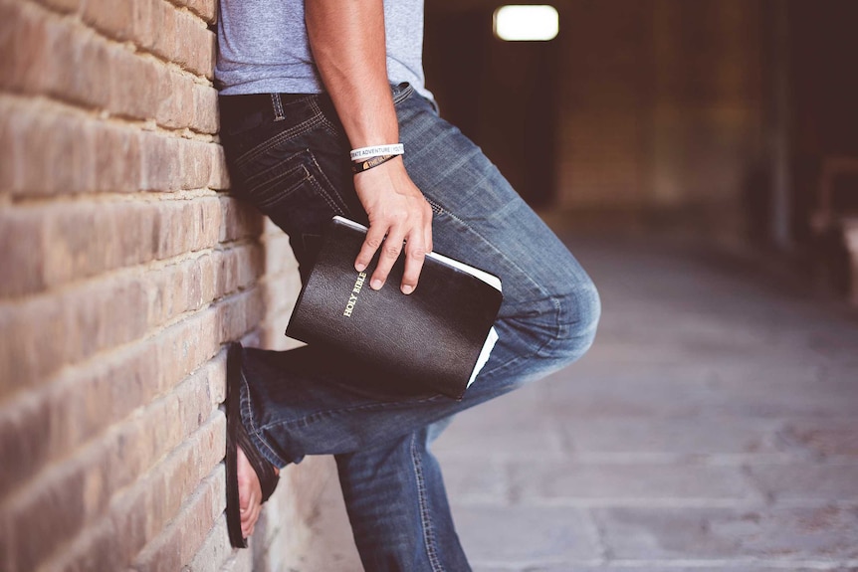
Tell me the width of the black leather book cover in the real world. Around 0.5 feet, I'd say.
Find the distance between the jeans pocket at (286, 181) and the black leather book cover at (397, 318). Approximately 0.7 feet.
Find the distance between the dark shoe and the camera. About 5.6 feet.
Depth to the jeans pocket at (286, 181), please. That's 5.3 feet.
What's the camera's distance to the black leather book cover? The black leather book cover sits about 5.2 feet away.
